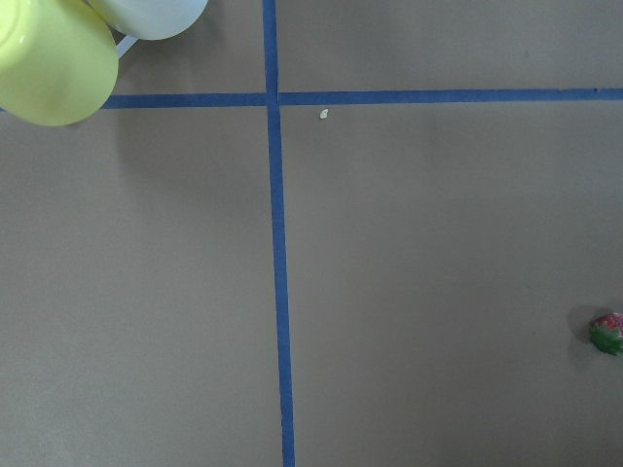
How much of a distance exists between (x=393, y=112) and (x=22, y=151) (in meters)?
0.28

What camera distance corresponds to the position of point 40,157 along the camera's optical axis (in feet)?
1.09

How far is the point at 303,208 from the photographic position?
356mm

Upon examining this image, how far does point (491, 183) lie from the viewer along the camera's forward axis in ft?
1.21

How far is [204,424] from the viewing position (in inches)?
14.26

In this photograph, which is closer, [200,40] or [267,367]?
[200,40]

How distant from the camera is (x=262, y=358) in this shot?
1.189ft

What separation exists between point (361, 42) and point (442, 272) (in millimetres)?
194

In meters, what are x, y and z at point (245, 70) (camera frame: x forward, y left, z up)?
(0.342, 0.050, 0.125)

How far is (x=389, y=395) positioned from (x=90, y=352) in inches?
9.48

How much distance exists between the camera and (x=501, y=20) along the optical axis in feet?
1.18

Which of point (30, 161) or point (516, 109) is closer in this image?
point (30, 161)

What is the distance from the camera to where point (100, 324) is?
1.140 ft

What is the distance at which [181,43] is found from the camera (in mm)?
336

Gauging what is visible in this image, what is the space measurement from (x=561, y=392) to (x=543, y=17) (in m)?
0.31

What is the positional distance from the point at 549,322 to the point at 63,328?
39.3cm

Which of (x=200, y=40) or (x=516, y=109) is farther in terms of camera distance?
(x=516, y=109)

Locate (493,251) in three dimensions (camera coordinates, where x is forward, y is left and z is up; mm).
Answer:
(374, -149, -13)

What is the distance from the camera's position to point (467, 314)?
376mm

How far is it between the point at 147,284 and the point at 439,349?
241mm

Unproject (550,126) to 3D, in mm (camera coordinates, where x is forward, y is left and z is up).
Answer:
(370, -195, 89)
